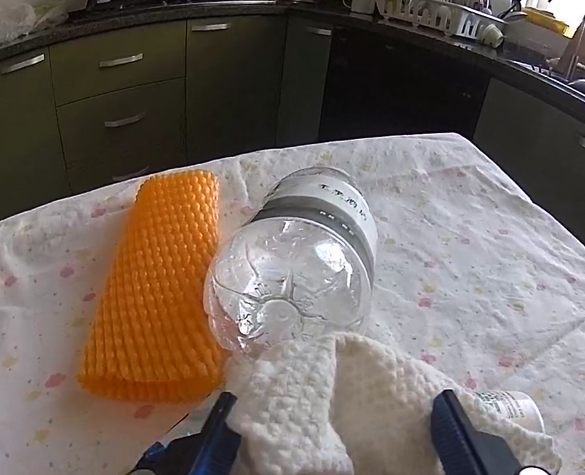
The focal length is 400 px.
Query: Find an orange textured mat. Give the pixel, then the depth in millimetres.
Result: 162,286, 178 mm
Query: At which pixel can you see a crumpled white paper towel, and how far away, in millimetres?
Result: 374,460, 100 mm
